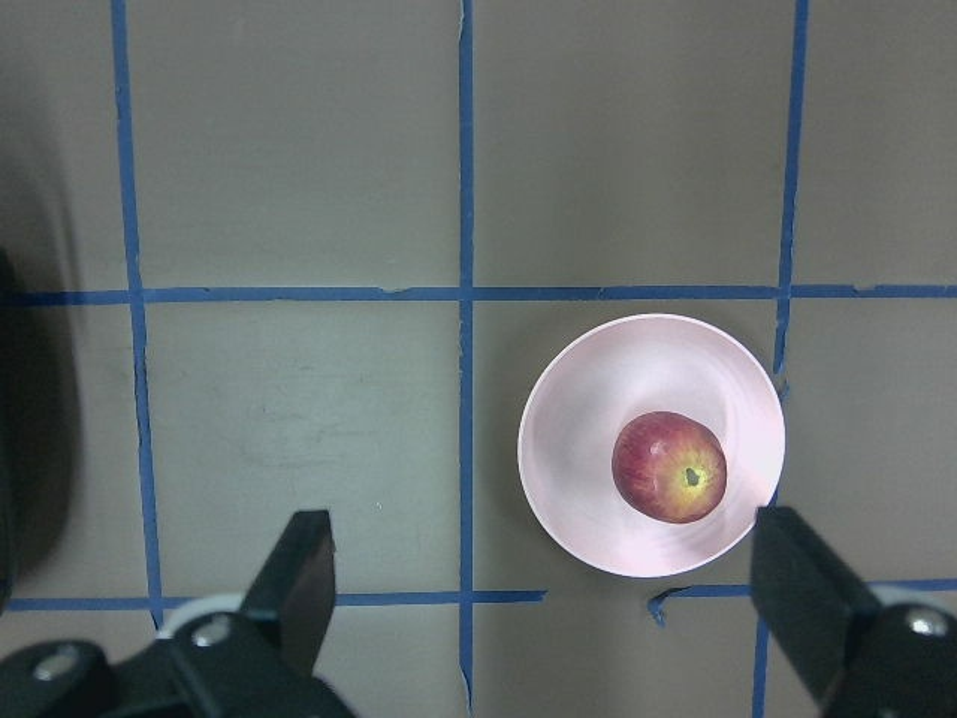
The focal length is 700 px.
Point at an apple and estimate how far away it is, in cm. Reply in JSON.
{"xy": [672, 468], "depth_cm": 46.5}
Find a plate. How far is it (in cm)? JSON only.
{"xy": [591, 450], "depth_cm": 52.9}
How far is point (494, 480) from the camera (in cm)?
53.4
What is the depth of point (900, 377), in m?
0.539
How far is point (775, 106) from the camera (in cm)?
50.6
